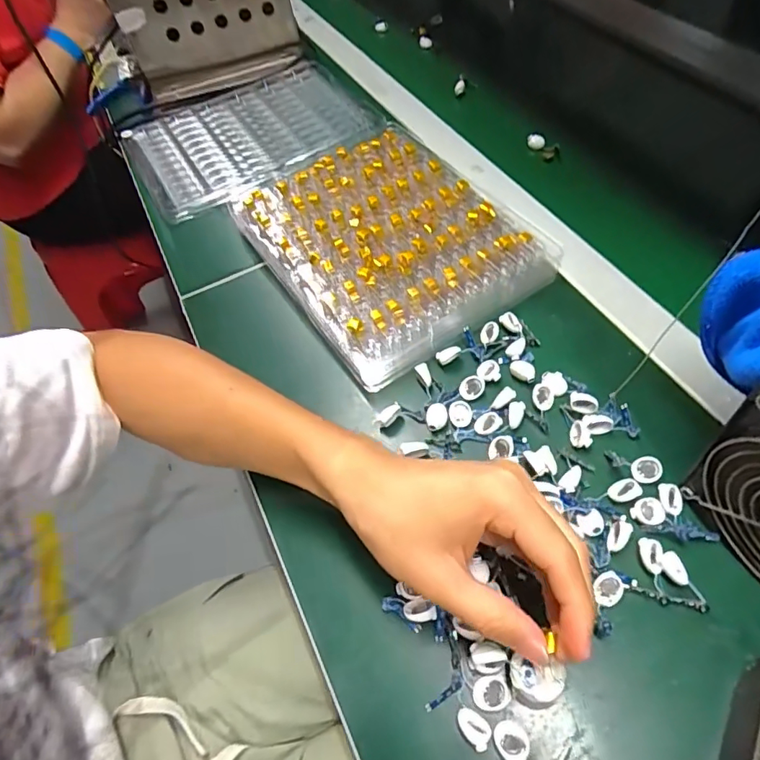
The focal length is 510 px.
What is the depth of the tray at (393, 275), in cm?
45.4
